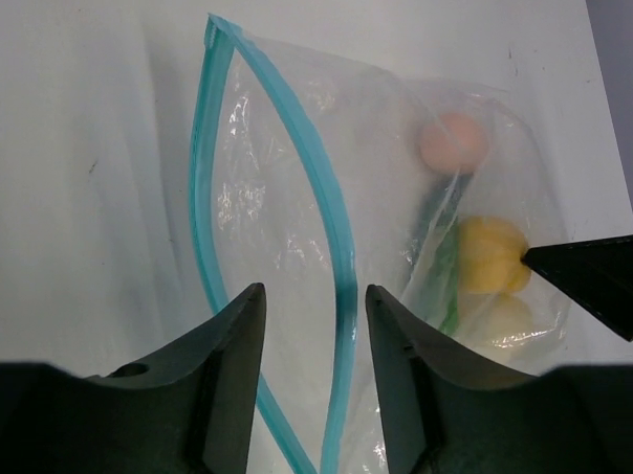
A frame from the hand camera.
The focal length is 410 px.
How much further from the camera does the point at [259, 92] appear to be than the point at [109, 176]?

Looks like 5.4 centimeters.

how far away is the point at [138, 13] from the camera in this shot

Close to 22.7 centimeters.

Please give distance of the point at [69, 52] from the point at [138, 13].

Approximately 4.6 centimeters.

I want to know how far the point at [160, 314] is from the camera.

Close to 20.7 centimeters.

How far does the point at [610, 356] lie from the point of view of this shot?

Maybe 44.9 centimeters.

